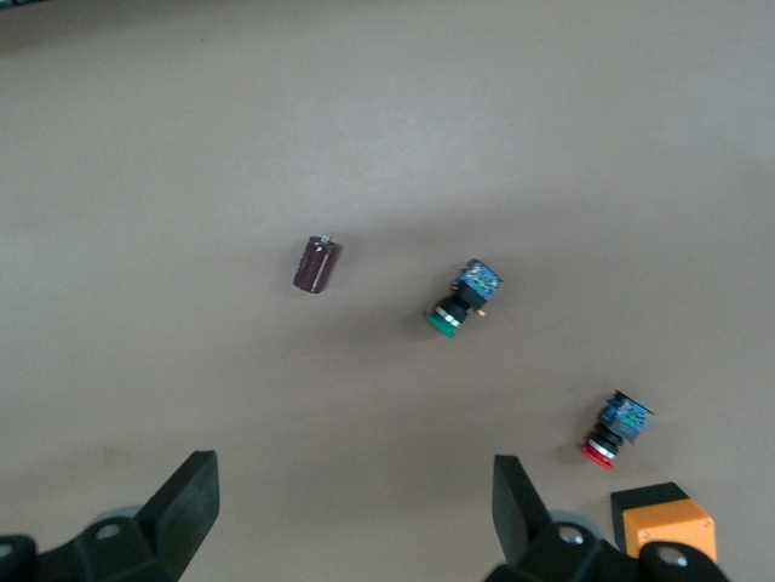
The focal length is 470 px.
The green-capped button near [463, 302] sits 32 cm from the gripper's fingertips.
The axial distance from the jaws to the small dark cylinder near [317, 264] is 30 cm.
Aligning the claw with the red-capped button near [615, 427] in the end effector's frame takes 25 cm to the right and 12 cm down.
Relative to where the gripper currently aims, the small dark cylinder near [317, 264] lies 6 cm to the left and 5 cm up.
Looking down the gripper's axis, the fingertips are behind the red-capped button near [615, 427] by 31 cm.
